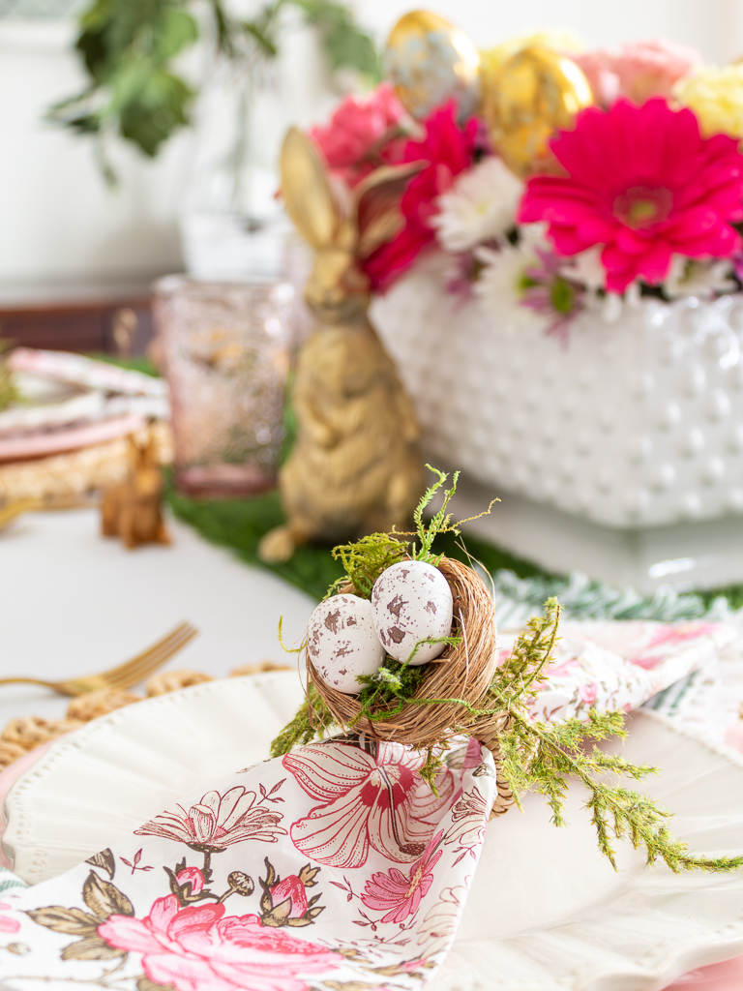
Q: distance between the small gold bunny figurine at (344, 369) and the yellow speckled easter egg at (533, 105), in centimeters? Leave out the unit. 17.3
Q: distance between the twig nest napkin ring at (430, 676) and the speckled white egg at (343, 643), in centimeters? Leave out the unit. 2.6
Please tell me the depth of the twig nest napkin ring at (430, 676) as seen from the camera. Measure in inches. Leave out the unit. 16.9
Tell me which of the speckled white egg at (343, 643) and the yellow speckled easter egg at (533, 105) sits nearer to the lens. speckled white egg
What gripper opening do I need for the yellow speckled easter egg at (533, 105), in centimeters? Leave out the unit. 4.3
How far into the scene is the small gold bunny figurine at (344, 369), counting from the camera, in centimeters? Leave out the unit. 82.7
